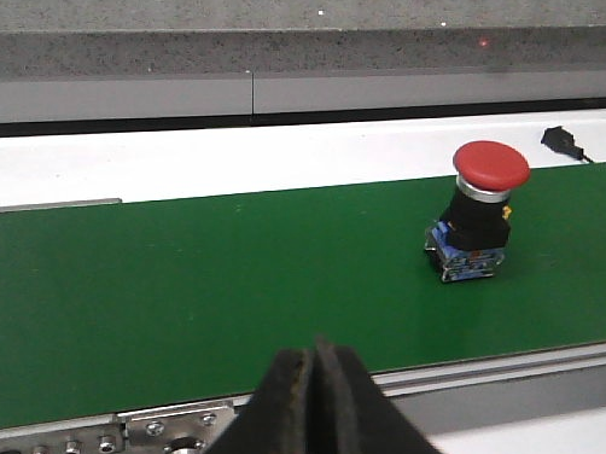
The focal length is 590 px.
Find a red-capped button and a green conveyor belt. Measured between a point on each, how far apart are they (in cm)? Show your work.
Red-capped button: pixel (490, 166), depth ~ 29.2 cm
Green conveyor belt: pixel (109, 308), depth ~ 31.5 cm
Gap across the image ~ 20.8 cm
Depth gap = 31.5 - 29.2 = 2.3 cm
Total distance = sqrt(gap across the image**2 + depth gap**2) = sqrt(20.8**2 + 2.3**2) = 20.9 cm
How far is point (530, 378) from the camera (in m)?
0.324
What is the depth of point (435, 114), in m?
0.608
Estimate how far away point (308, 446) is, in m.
0.099
